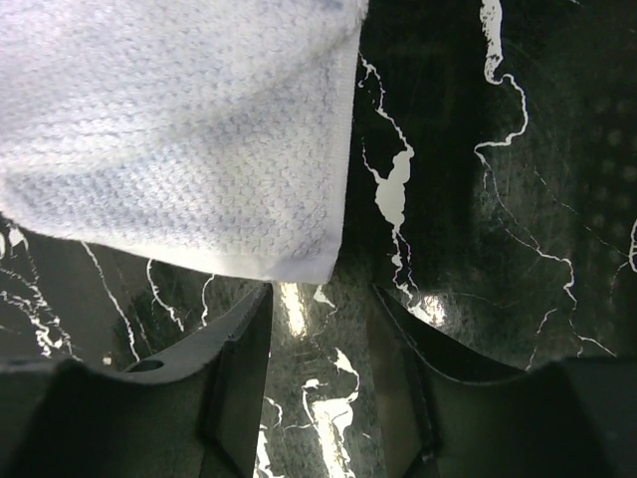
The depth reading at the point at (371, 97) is 13.1 cm.
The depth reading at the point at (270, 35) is 11.7 cm.
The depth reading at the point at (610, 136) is 12.2 cm.
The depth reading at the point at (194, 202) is 14.3 cm.
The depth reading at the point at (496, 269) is 14.5 cm.
